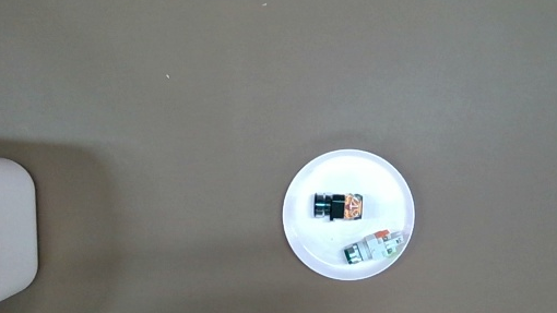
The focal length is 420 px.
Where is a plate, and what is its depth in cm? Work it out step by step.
Pixel: (319, 241)
Endpoints: (283, 214), (414, 214)
Span in the image = 414 − 283 = 131 px
True span ≈ 18.5 cm
Distance from the camera = focal length × true span / span in the image = 420 × 18.5 / 131 = 59.3 cm
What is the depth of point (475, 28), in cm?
57.9
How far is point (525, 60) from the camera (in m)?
0.58
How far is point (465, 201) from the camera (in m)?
0.61
